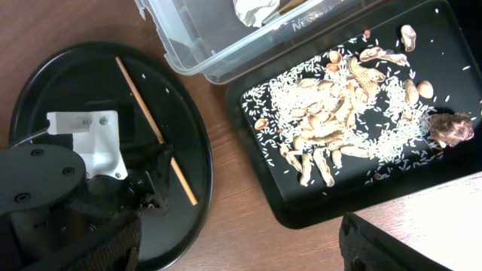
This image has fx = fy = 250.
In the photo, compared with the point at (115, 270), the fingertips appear higher.
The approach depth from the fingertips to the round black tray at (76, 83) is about 30.8 centimetres.
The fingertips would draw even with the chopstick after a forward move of 26.3 centimetres.
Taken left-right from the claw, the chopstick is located 14.1 centimetres left.
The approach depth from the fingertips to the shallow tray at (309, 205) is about 17.5 centimetres.
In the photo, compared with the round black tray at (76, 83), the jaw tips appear lower.
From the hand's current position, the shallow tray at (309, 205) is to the right.
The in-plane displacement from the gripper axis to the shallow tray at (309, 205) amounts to 8.9 centimetres right and 14.1 centimetres down.
